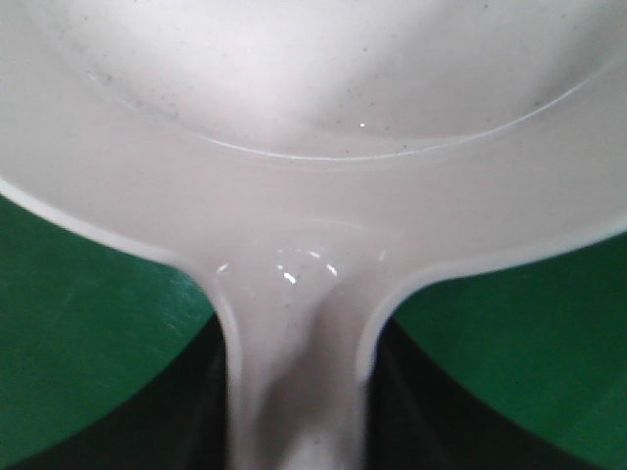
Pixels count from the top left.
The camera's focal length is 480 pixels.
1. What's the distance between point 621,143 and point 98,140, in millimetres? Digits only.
117
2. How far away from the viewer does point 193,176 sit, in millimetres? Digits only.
124
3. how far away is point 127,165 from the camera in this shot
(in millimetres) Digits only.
117
